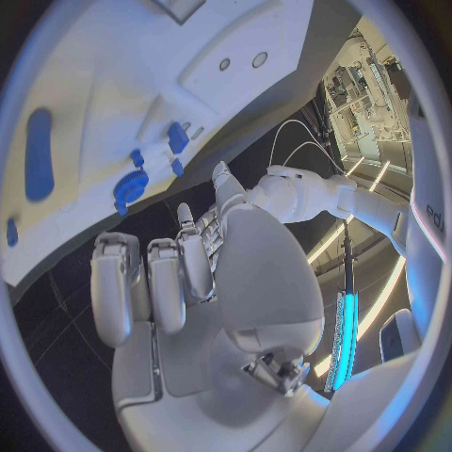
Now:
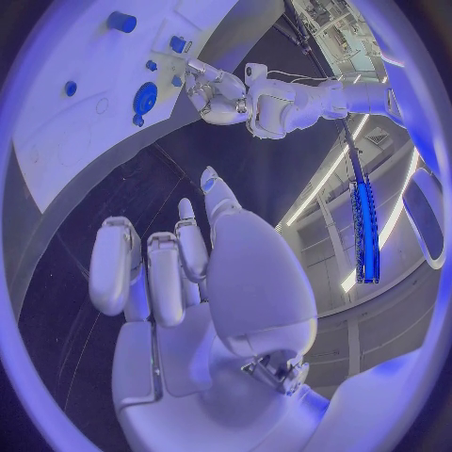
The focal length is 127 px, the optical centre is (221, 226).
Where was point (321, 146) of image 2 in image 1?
[317, 231]
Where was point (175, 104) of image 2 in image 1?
[174, 178]
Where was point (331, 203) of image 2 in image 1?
[317, 279]
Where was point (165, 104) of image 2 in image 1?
[160, 181]
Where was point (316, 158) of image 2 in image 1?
[310, 243]
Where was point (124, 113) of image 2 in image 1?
[102, 202]
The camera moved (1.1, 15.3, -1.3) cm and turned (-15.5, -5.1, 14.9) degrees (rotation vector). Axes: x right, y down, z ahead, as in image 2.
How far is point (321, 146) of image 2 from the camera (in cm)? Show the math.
In image 1: (317, 231)
Lens distortion: too large to triangulate
Estimated depth ≈ 96.5 cm
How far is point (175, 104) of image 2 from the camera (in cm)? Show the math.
In image 1: (174, 178)
Lens distortion: too large to triangulate
Estimated depth ≈ 31.8 cm
